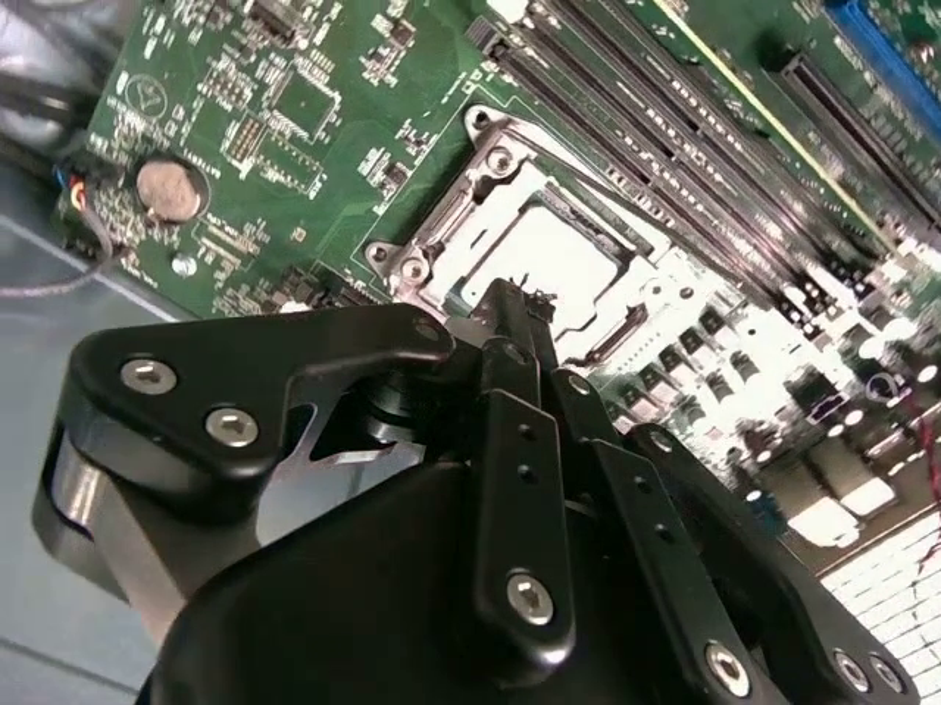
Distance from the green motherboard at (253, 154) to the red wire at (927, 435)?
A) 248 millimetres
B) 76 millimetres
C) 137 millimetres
A
